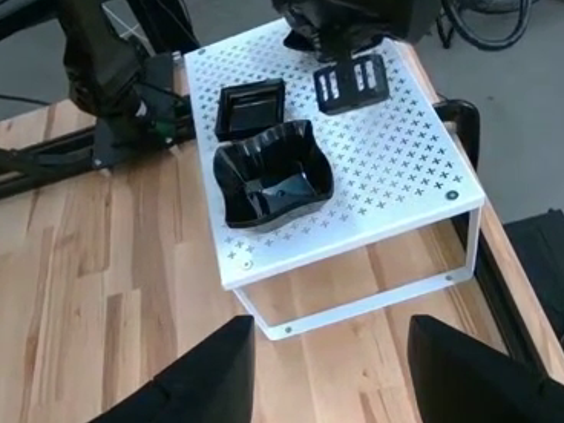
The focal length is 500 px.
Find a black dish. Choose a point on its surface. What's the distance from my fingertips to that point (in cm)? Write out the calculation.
Where the fingertips would meet: pixel (340, 332), depth ≈ 10.9 cm
Black dish: pixel (273, 173), depth ≈ 43.1 cm
Forward = object depth - fingertip depth = 43.1 - 10.9 = 32.2 cm
Right of the fingertips ≈ -2.7 cm
Down from the fingertips ≈ -8.2 cm
Distance = √(forward² + right² + down²) = √(32.2² + (-2.7)² + (-8.2)²) = 33.3 cm
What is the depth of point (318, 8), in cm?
34.7
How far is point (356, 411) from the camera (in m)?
0.456
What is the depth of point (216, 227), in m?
0.431
